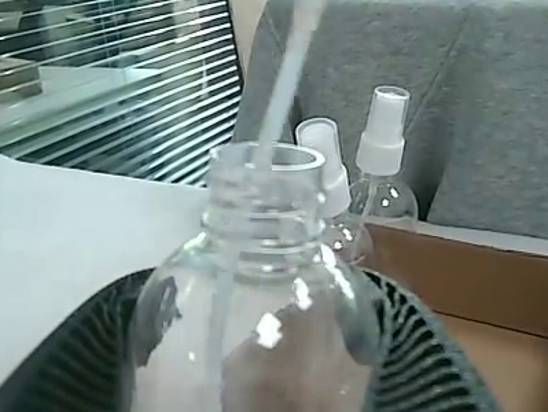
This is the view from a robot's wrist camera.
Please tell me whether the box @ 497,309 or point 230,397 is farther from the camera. the box @ 497,309
